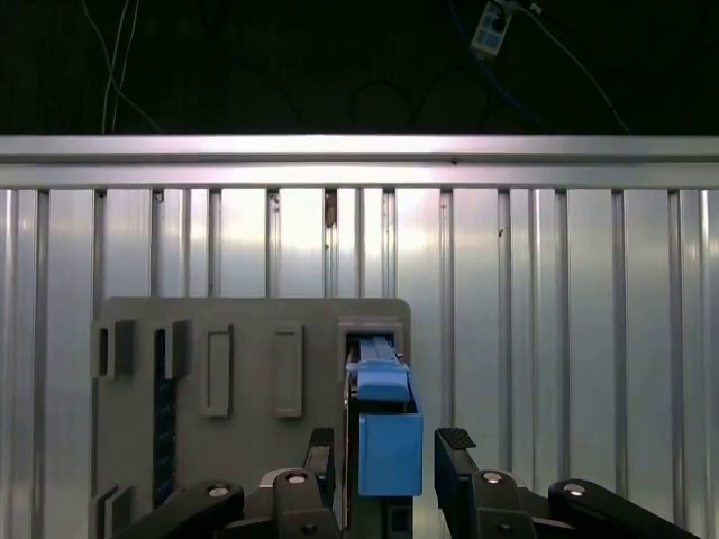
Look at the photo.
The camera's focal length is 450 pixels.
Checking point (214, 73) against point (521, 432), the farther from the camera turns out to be point (214, 73).
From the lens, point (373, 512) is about 15 cm away.
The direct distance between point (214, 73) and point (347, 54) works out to 35 cm.
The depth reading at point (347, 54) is 115 cm.
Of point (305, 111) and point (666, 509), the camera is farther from point (305, 111).
